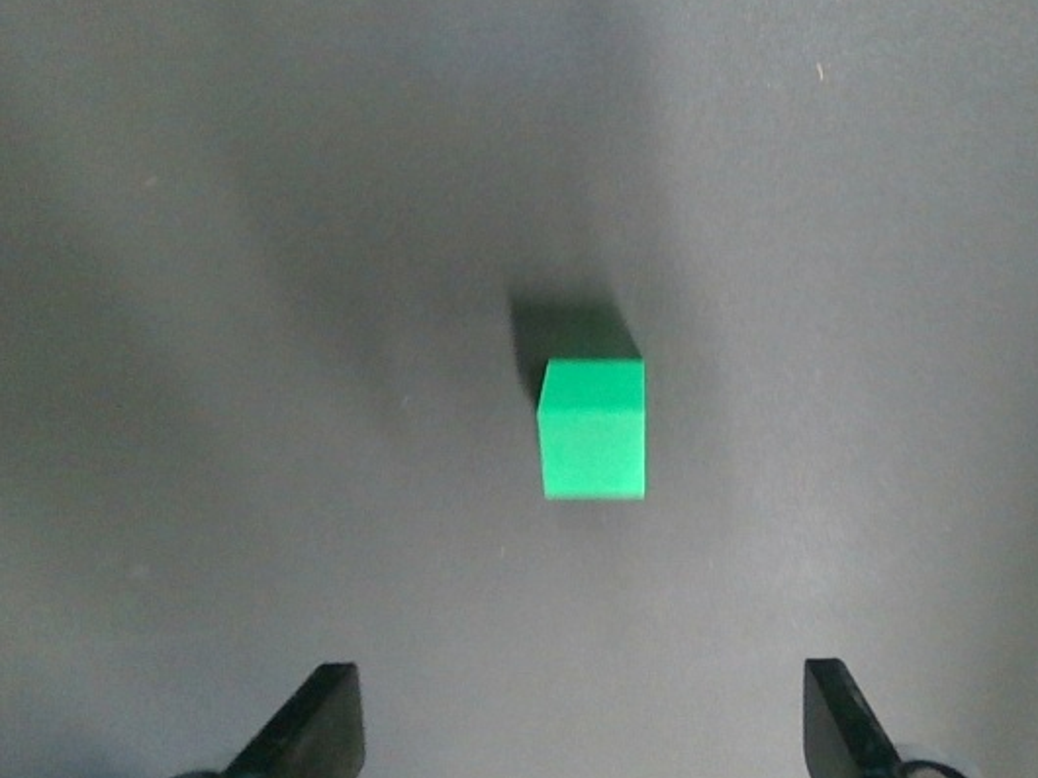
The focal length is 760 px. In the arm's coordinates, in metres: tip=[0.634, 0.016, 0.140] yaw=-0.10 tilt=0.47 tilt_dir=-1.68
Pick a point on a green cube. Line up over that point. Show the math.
Green cube: pixel (592, 426)
Spot straight below the gripper: (601, 440)
Gap right in the image ≈ -0.003 m
Gap up in the image ≈ 0.005 m
Image right, in the arm's axes = (cos(yaw), sin(yaw)) = (cos(-0.10), sin(-0.10)) = (0.995, -0.100)
Image up, in the arm's axes = (-sin(yaw), cos(yaw)) = (0.100, 0.995)
Move = gap right × image right + gap up × image up = -0.003 × (0.995, -0.100) + 0.005 × (0.100, 0.995) = (-0.002, 0.005) m
New position = tip + move = (0.634, 0.016) + (-0.002, 0.005) = (0.632, 0.021) m
Length of the move = √((-0.002)² + 0.005²) = 0.005 m
Already lined up (within 0.02 m)? 0.005 < 0.02, so yes
